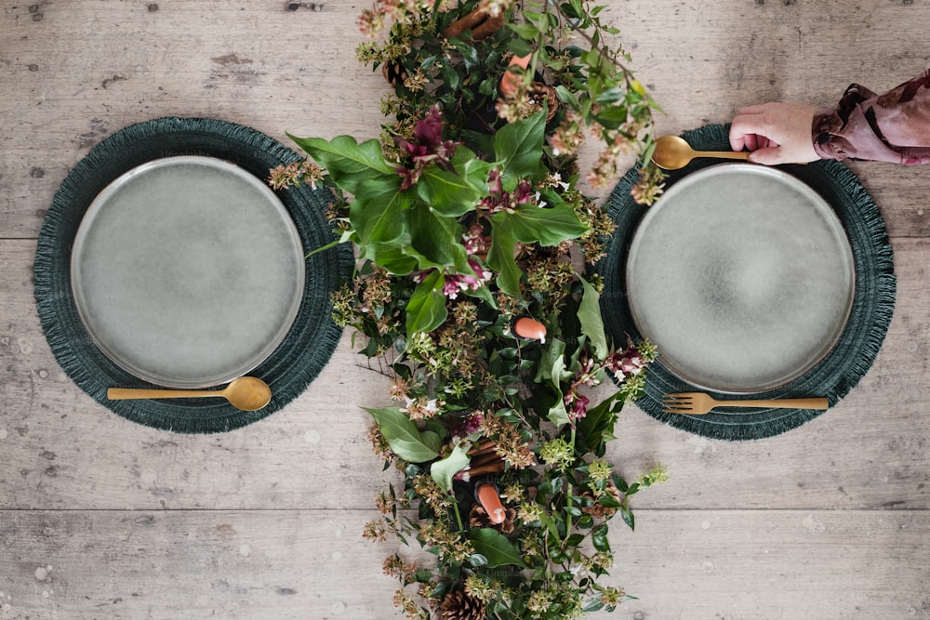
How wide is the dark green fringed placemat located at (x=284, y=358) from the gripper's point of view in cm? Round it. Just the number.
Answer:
38
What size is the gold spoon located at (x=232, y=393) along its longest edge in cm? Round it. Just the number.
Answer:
19
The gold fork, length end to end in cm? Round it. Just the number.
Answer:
20
